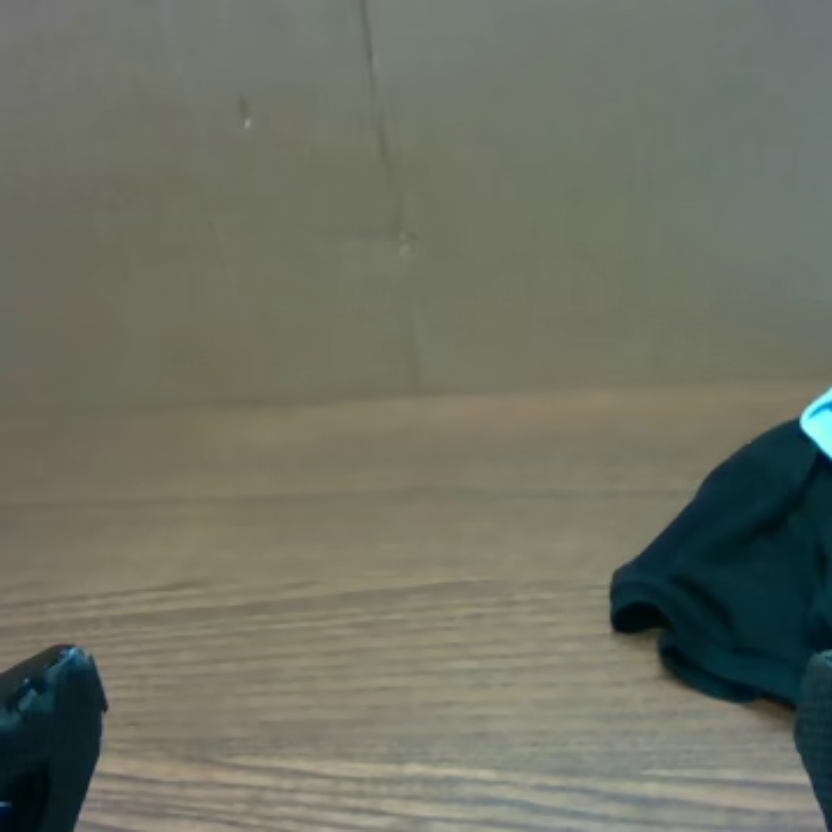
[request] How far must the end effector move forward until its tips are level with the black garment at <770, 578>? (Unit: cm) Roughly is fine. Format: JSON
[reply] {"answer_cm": 22}
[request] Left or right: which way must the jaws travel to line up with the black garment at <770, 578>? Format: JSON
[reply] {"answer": "right"}
